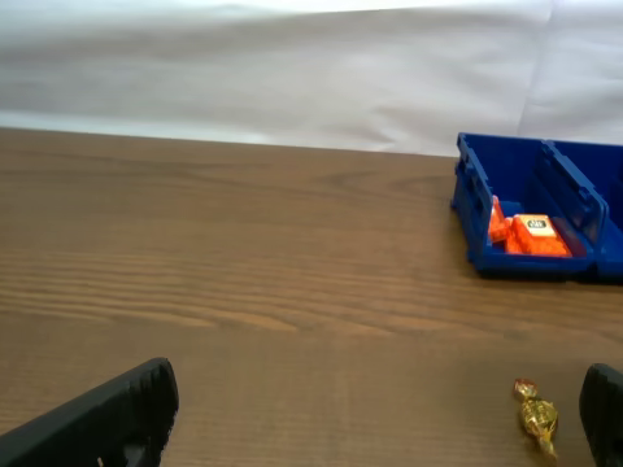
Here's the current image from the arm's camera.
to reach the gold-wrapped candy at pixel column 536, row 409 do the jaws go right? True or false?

true

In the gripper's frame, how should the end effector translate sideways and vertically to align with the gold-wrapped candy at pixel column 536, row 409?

Right 9.8 cm; down 14.4 cm.

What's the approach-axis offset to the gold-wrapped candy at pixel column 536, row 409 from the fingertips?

Approx. 12.5 cm.

